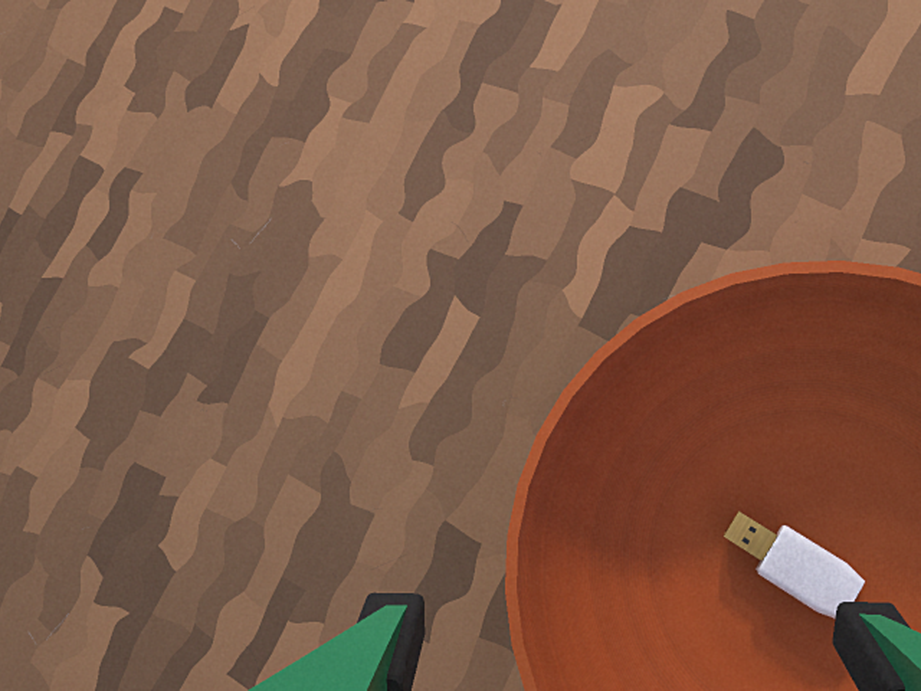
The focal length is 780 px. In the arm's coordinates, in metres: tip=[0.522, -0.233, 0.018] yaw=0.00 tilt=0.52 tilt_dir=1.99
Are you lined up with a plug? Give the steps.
Plug: pixel (797, 565)
Going straight down, the gripper lands at: (663, 581)
Gap right in the picture ≈ 0.036 m
Gap up in the picture ≈ 0.007 m
Picture right, in the arm's axes = (cos(yaw), sin(yaw)) = (cos(0.00), sin(0.00)) = (1.000, 0.000)
Picture up, in the arm's axes = (-sin(yaw), cos(yaw)) = (0.000, 1.000)
Move = gap right × picture right + gap up × picture up = 0.036 × (1.000, 0.000) + 0.007 × (0.000, 1.000) = (0.036, 0.007) m
Target = tip + move = (0.522, -0.233) + (0.036, 0.007) = (0.558, -0.226) m
Distance to move = √(0.036² + 0.007²) = 0.037 m
Lined up (within 0.02 m)? 0.037 ≥ 0.02, so no
